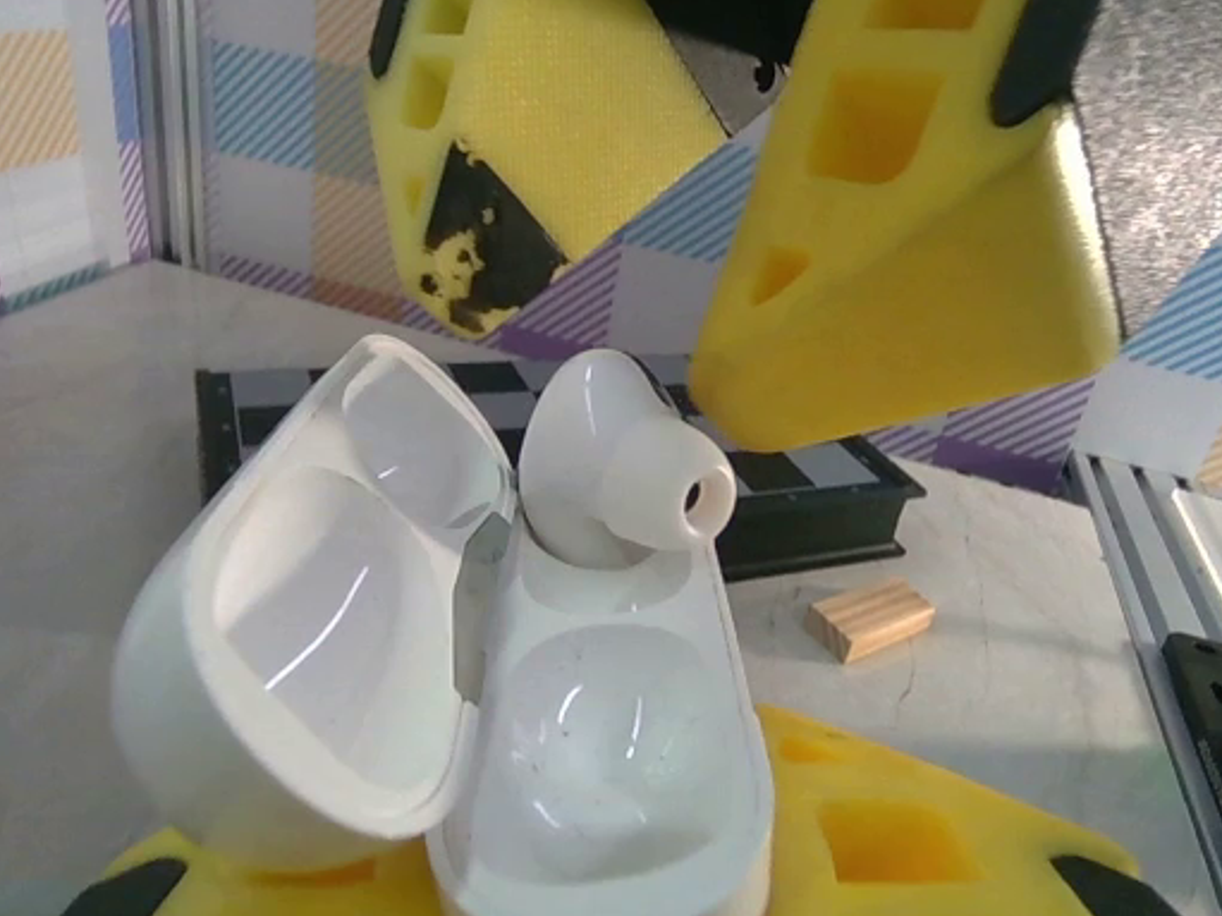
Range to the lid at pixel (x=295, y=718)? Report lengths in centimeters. Estimated at 5.1 centimeters.
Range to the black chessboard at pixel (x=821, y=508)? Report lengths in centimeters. Estimated at 48.1 centimeters.
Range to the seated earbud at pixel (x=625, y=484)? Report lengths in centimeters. Estimated at 8.4 centimeters.
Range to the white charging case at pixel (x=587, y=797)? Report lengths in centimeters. Estimated at 6.0 centimeters.
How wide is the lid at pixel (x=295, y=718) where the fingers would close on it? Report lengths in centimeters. Somewhere near 2.3 centimeters.
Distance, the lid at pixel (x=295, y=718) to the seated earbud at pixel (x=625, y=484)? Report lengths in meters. Best guess: 0.039 meters.
